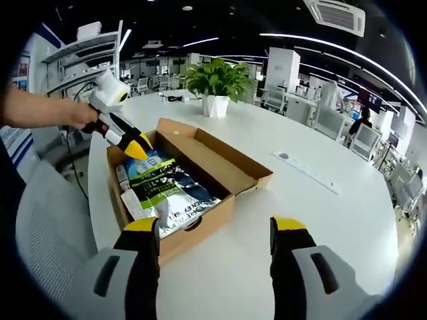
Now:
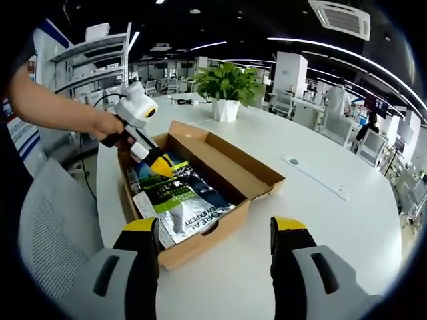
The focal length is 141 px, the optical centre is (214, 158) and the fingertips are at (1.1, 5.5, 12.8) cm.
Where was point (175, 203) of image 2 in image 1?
[160, 199]
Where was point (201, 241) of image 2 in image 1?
[185, 236]
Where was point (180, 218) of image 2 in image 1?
[165, 213]
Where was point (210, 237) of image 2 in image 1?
[194, 232]
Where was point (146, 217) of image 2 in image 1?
[134, 214]
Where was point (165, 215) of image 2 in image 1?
[150, 210]
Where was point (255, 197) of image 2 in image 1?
[241, 192]
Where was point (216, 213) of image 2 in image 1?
[200, 208]
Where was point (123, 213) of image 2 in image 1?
[113, 211]
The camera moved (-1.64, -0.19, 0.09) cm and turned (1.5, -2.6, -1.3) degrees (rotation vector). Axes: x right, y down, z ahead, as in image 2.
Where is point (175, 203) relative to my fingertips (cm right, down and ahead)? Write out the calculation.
Match in image 1: (160, 199)
Lens distortion: small
Corrected for the turn = (160, 199) rotated by (-1.5, 2.6, 1.3) degrees = (166, 201)
Parallax in x = 166 - 175 = -9 px, too small to triangulate
Depth by eye: about 21.5 cm
Right of the camera: about -6.4 cm
Down from the camera: about 7.5 cm
From the fingertips = (right, down, depth) - fingertips = (-6.4, 7.5, 21.5) - (1.1, 5.5, 12.8) = (-7.5, 2.0, 8.7) cm
Would the fingertips close on that exact spot? no
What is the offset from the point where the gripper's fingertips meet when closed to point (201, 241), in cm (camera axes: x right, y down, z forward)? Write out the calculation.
Match in image 1: (185, 236)
Lens distortion: too large to triangulate
Depth by eye: about 16.0 cm
Right of the camera: about -1.7 cm
Down from the camera: about 10.8 cm
From the fingertips = (right, down, depth) - fingertips = (-1.7, 10.8, 16.0) - (1.1, 5.5, 12.8) = (-2.8, 5.3, 3.2) cm
Would the fingertips close on that exact spot? no
